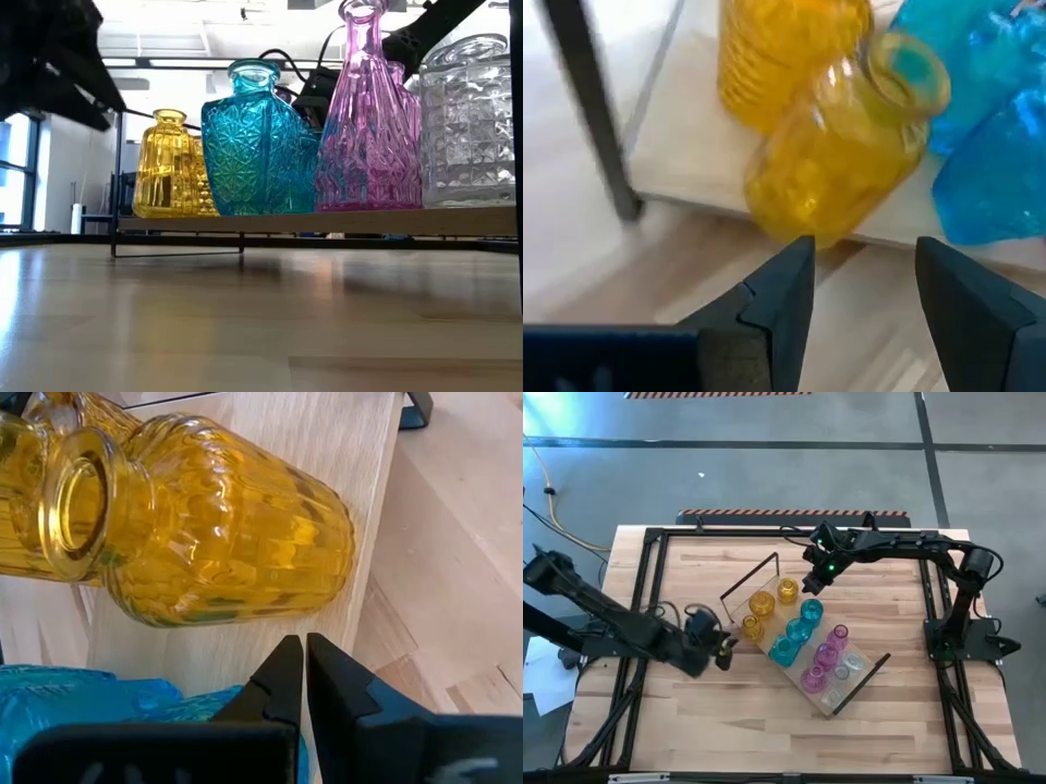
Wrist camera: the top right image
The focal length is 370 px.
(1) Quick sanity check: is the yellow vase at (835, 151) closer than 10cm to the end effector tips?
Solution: Yes.
